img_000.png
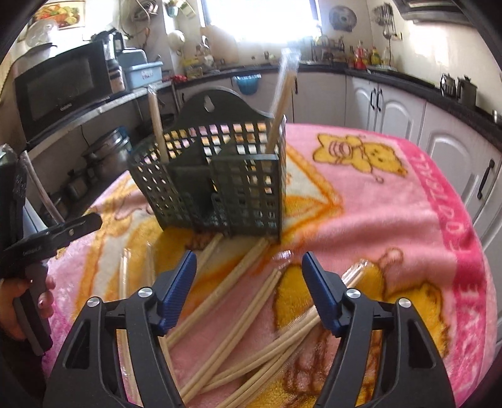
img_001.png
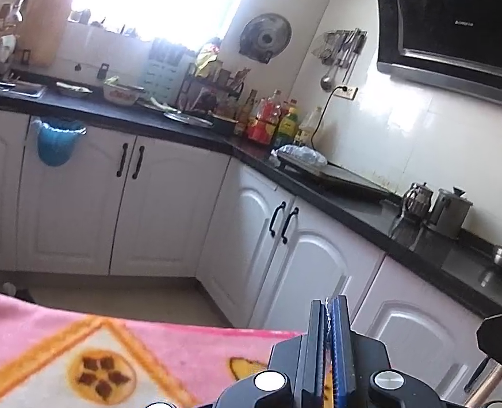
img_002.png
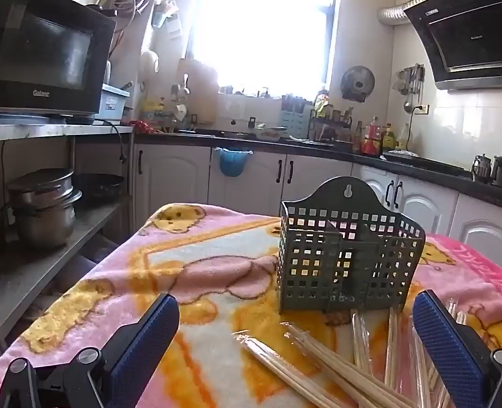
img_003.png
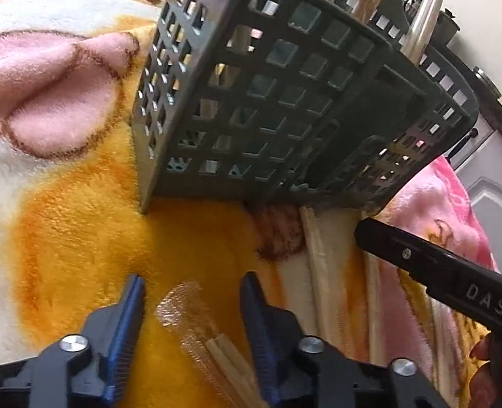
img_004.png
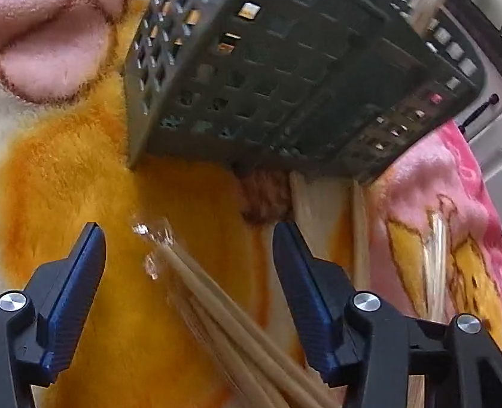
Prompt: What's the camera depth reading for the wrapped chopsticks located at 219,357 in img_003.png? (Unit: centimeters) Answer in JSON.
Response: {"answer_cm": 10.7}

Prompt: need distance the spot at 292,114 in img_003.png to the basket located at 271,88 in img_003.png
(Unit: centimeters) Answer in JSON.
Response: {"answer_cm": 1.7}

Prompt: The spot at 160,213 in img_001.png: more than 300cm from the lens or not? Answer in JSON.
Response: {"answer": false}

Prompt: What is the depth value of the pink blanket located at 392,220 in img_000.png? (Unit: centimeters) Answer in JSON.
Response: {"answer_cm": 19.8}

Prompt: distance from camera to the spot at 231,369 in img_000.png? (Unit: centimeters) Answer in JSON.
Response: {"answer_cm": 11.7}

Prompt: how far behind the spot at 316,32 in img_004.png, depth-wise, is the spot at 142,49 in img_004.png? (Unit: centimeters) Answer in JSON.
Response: {"answer_cm": 3.8}

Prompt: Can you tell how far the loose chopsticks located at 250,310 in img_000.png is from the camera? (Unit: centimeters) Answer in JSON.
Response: {"answer_cm": 16.0}

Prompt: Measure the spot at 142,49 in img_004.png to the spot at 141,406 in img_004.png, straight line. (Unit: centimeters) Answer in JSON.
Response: {"answer_cm": 15.0}

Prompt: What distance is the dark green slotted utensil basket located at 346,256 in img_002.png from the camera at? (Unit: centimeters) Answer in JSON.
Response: {"answer_cm": 32.8}

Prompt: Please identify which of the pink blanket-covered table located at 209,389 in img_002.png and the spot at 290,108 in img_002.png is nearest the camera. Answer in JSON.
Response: {"answer": "pink blanket-covered table located at 209,389 in img_002.png"}

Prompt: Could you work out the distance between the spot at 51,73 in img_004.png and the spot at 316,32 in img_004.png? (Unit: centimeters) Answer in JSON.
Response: {"answer_cm": 12.0}

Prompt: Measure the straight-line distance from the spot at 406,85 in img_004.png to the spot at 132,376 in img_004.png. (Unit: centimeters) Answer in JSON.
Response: {"answer_cm": 16.8}

